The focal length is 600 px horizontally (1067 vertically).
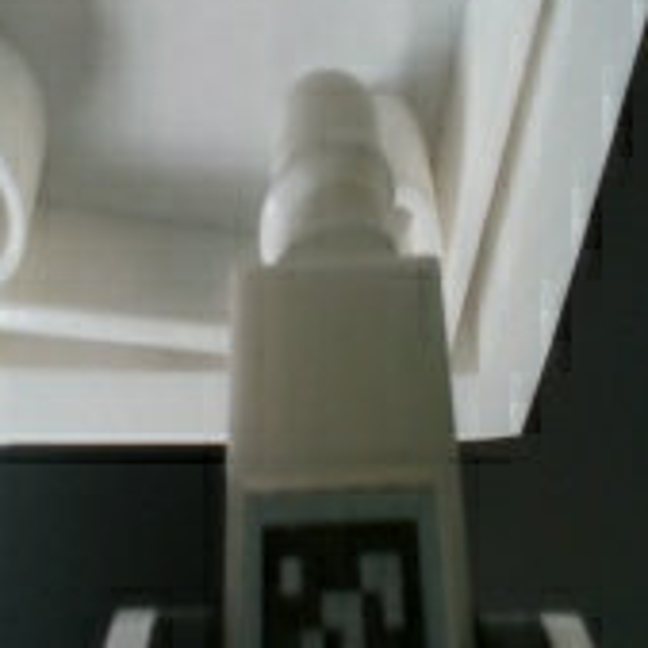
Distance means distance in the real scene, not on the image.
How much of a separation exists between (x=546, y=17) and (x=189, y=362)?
0.371ft

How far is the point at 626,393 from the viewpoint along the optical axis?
0.820 feet

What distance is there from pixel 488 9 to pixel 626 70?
34mm

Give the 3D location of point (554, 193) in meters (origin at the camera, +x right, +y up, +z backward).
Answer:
(0.062, 0.020, -0.168)

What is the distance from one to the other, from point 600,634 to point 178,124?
278 millimetres

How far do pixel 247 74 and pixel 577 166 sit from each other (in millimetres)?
92

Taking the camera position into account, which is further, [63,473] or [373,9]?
[63,473]

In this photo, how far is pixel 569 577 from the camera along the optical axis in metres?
0.31

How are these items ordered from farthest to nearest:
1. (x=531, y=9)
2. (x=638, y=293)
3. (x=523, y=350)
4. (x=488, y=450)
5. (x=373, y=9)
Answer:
(x=488, y=450) → (x=638, y=293) → (x=523, y=350) → (x=373, y=9) → (x=531, y=9)

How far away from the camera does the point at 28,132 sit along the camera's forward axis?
0.16 meters

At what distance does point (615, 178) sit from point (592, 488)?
10.2 centimetres

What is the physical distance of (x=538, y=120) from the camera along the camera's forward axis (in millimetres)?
158

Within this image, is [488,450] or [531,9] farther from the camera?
[488,450]

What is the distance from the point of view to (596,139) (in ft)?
0.53

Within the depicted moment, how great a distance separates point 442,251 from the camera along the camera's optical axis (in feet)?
0.57

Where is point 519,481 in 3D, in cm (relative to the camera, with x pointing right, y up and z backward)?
(8.6, -3.9, -27.0)

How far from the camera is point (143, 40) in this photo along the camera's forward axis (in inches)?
6.58

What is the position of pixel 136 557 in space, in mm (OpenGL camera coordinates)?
(-87, -61, -276)

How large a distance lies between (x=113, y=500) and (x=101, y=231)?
0.314ft

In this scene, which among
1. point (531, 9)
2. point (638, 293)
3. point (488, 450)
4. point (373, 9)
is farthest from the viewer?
point (488, 450)

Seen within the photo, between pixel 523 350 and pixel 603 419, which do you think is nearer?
pixel 523 350

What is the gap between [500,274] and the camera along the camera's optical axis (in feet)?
0.59

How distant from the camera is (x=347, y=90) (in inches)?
3.97
